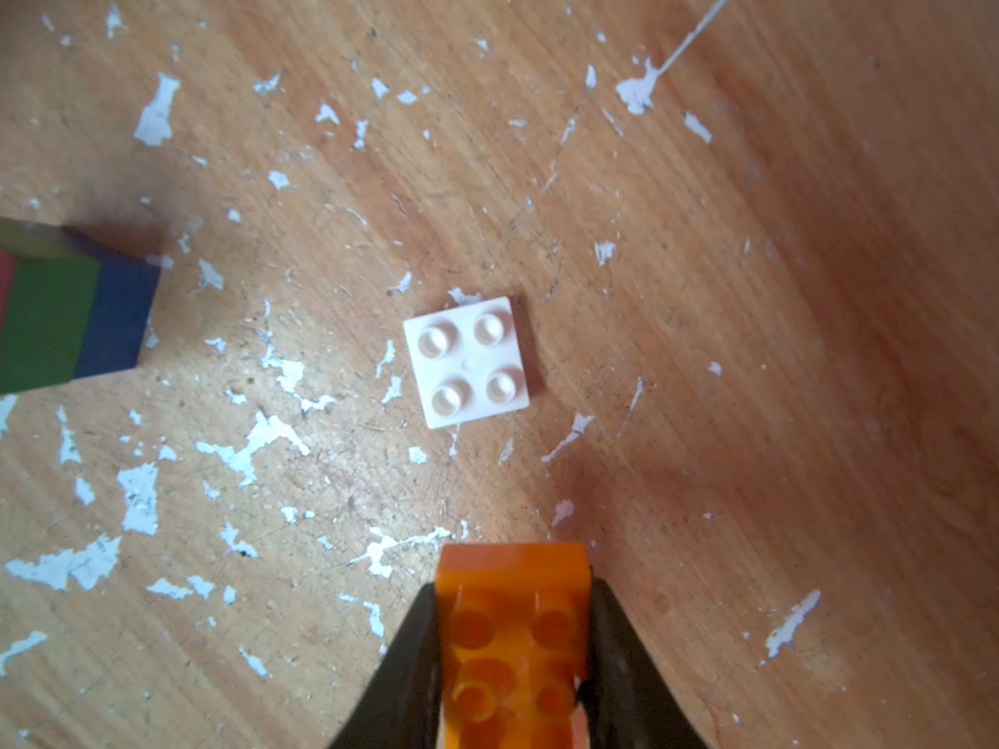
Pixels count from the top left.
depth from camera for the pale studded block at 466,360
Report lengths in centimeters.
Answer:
Roughly 12.4 cm from the viewpoint.
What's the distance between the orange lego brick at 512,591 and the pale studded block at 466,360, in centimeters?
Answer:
I get 6.1 cm.
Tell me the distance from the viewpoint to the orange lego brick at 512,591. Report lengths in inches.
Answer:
The camera is 3.3 in from the orange lego brick at 512,591.
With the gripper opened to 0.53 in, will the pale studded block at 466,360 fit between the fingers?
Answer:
no
